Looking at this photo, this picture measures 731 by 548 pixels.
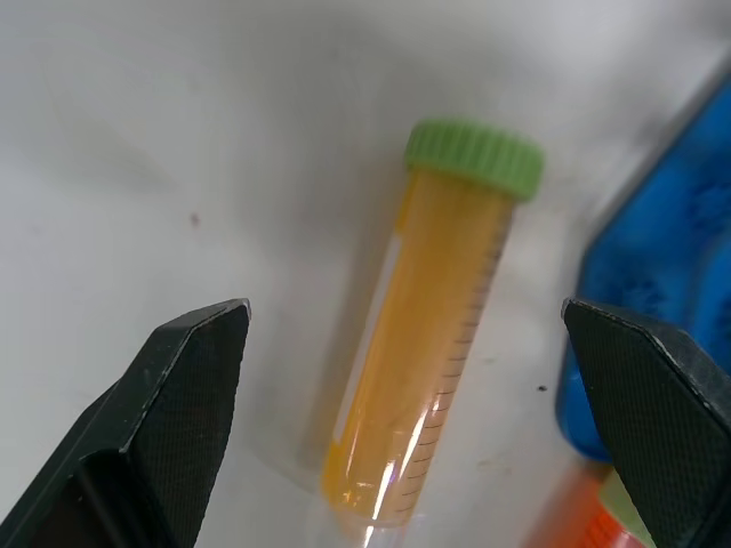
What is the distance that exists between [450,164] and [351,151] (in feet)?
0.10

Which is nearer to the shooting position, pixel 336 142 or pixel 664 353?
pixel 664 353

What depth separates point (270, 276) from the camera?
13.1 cm

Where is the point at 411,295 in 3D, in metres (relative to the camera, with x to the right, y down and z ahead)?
(0.011, 0.005, 0.117)

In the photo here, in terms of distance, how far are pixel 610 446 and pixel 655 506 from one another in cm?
1.3

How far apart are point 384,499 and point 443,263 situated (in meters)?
0.07

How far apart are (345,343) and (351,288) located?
0.66 inches

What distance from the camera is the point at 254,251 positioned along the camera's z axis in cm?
13.0

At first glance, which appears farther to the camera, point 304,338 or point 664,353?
point 304,338

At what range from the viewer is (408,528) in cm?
14.3

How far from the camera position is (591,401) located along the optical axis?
0.09 meters

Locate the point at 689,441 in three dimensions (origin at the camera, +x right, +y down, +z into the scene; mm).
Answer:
(45, 23, 62)

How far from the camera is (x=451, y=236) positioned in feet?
0.37

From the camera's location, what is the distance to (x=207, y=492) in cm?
7.4

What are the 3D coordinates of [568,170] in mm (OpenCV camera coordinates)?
(61, -32, 135)

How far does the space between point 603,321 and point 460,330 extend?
41 mm

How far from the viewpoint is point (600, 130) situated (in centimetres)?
13.5

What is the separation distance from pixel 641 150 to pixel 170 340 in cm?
14.1

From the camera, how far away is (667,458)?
0.07 metres

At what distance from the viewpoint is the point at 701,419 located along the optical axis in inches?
2.37

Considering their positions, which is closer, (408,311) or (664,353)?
(664,353)
